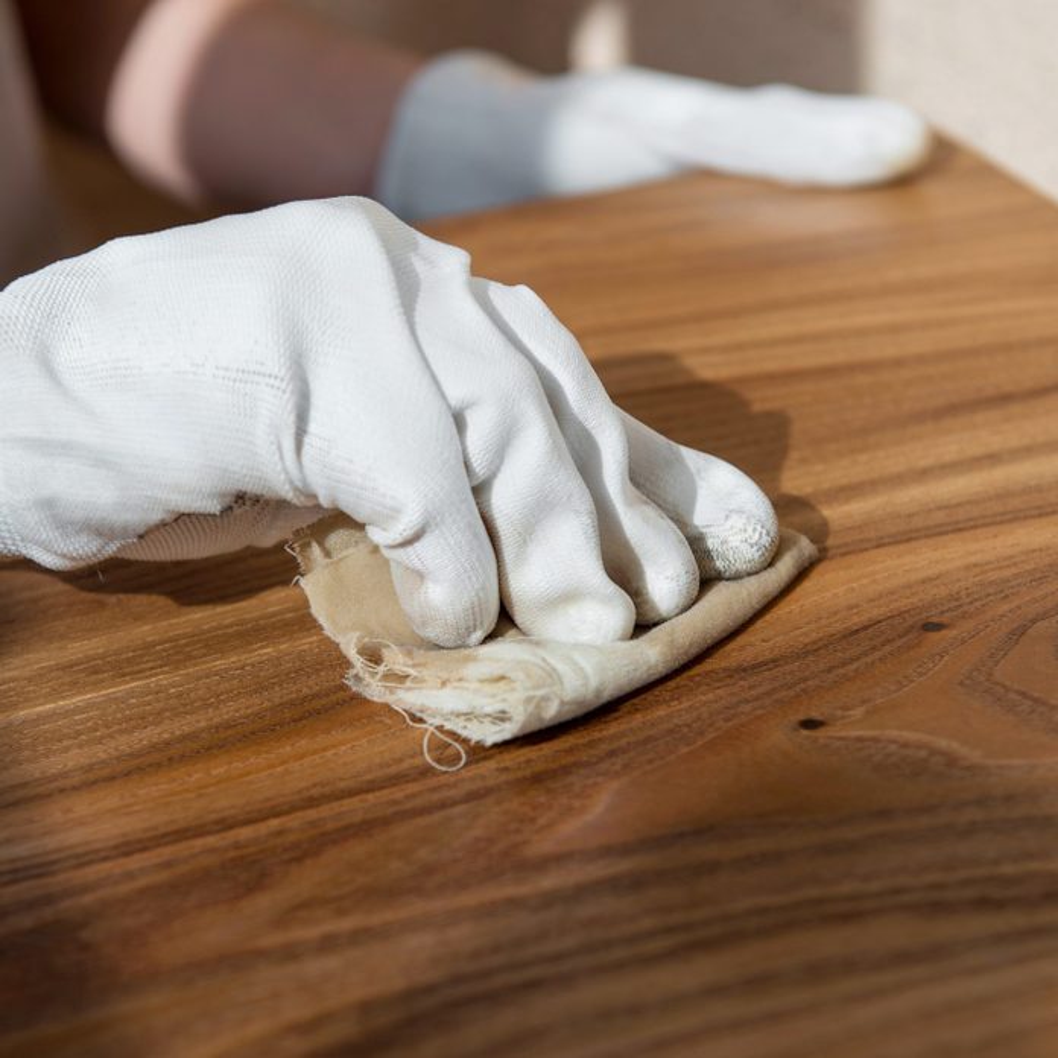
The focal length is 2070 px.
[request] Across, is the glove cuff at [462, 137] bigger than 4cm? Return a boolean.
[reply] true
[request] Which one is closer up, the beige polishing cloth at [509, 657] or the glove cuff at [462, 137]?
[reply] the beige polishing cloth
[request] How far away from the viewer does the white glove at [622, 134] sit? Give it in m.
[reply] roughly 0.718m
